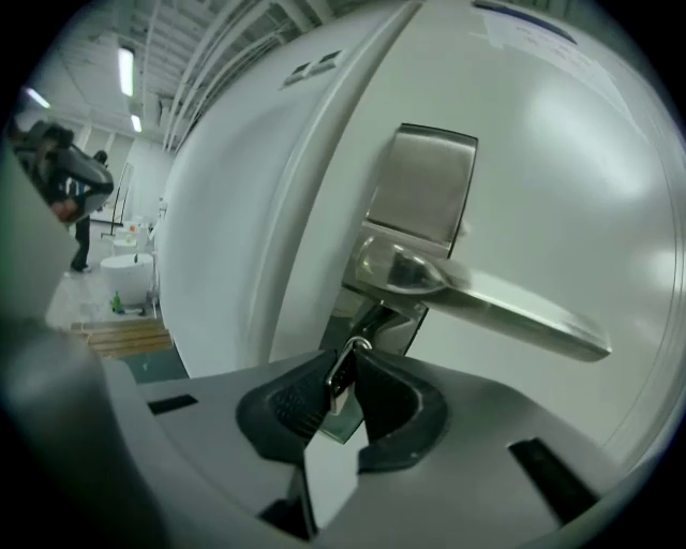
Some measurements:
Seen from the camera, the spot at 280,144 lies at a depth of 26.5 cm.
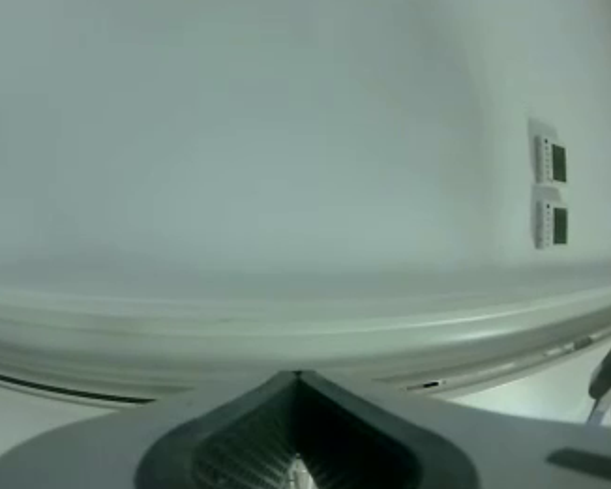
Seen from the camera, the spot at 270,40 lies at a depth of 29.5 cm.
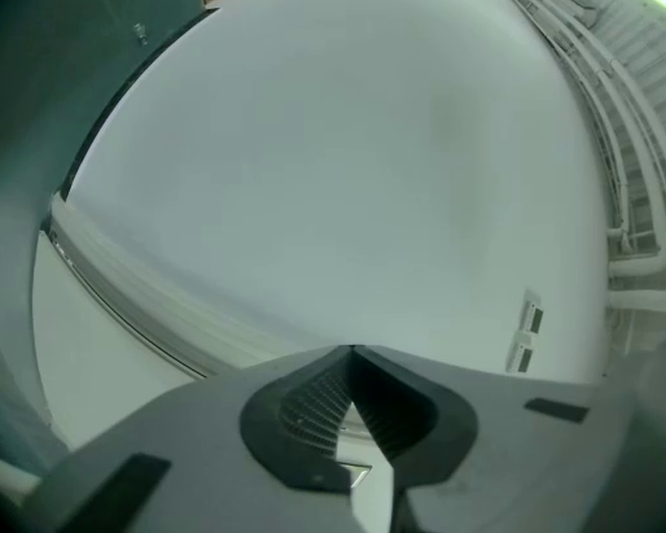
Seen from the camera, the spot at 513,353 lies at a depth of 38.0 cm.
